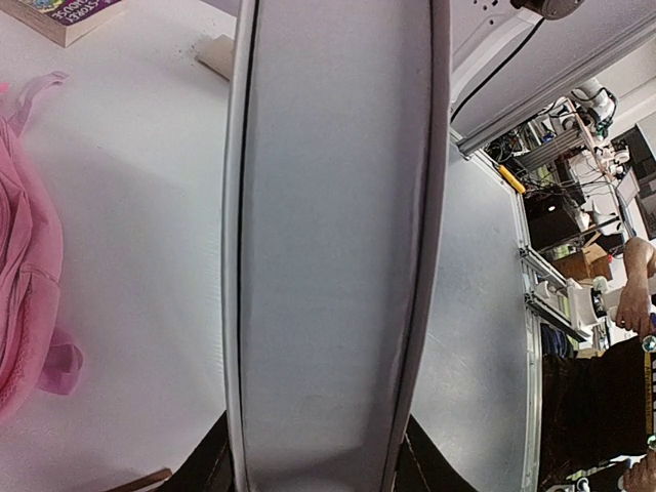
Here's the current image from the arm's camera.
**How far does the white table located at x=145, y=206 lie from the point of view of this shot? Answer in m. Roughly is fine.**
0.34 m

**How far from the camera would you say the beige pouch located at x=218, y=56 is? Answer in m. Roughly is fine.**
0.45 m

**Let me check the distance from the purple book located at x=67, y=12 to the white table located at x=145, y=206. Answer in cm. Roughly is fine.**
32 cm

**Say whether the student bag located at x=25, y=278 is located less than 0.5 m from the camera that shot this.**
Yes

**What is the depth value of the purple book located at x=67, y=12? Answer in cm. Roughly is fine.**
32 cm

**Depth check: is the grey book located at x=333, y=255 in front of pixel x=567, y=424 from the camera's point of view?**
Yes

